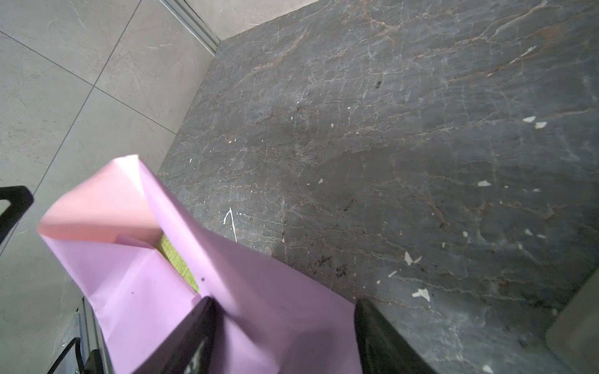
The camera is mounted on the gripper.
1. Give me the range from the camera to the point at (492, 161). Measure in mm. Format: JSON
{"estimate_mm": 158}
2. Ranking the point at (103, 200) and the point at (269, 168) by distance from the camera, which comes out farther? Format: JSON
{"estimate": "point at (269, 168)"}
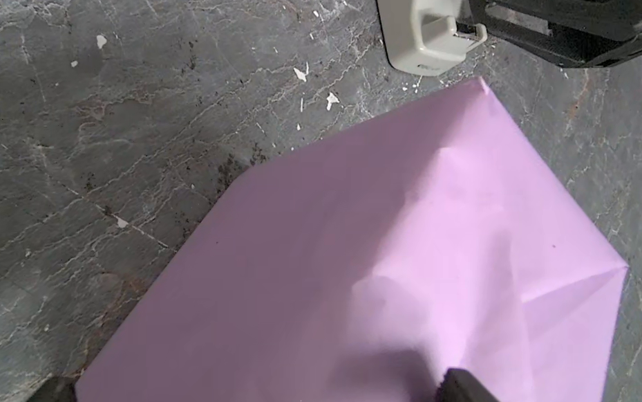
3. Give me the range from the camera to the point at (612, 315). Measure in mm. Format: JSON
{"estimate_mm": 140}
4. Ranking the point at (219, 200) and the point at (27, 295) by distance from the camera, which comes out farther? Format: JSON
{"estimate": "point at (219, 200)"}
